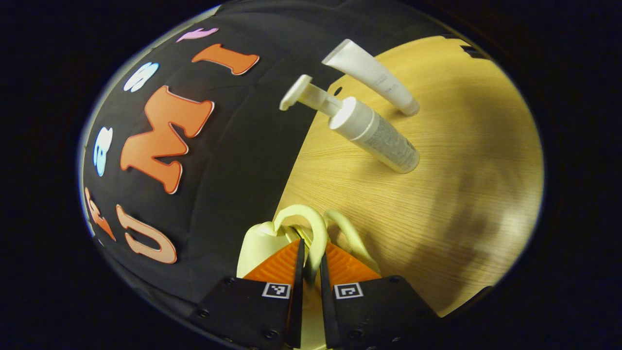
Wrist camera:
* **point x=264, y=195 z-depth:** 581 mm
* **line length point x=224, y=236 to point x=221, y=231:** 27 mm
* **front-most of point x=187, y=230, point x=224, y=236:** Point x=187, y=230
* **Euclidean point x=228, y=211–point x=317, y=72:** 776 mm
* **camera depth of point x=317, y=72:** 561 mm
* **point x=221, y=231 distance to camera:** 494 mm
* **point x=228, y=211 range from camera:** 510 mm
